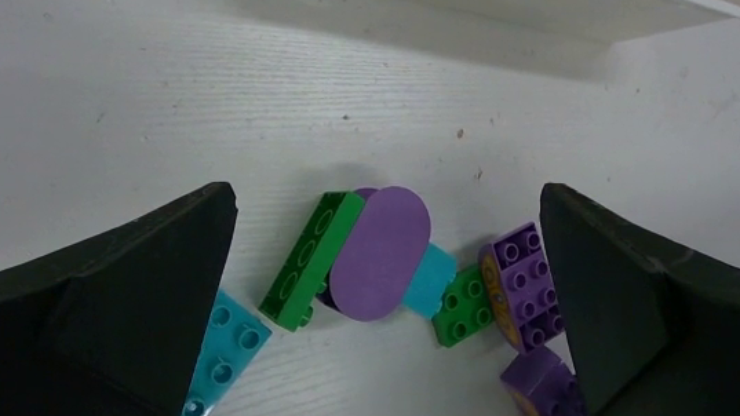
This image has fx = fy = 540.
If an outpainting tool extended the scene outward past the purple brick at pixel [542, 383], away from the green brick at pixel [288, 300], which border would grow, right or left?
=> right
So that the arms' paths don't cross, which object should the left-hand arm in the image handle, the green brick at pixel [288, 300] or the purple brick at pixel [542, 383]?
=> the green brick
